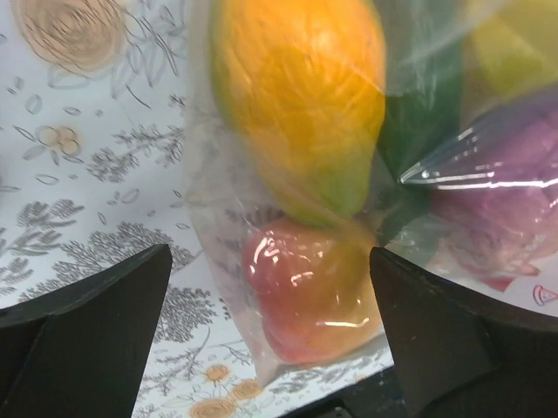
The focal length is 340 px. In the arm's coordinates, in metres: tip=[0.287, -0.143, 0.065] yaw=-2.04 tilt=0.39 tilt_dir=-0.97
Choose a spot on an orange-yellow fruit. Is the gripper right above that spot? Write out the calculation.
Orange-yellow fruit: at (299, 64)
Going straight down, the gripper lands at: (268, 253)
Offset right in the picture: about 0.008 m
Offset up in the picture: about 0.078 m
Picture right, in the arm's axes = (cos(yaw), sin(yaw)) = (cos(-2.04), sin(-2.04)) = (-0.452, -0.892)
Picture up, in the arm's axes = (-sin(yaw), cos(yaw)) = (0.892, -0.452)
Move = offset right * picture right + offset up * picture up = 0.008 * (-0.452, -0.892) + 0.078 * (0.892, -0.452) = (0.066, -0.042) m
Goal = tip + move = (0.287, -0.143) + (0.066, -0.042) = (0.353, -0.185) m
Length of the move = sqrt(0.066^2 + (-0.042)^2) = 0.078 m
Lined up (within 0.02 m)? 0.078 >= 0.02, so no
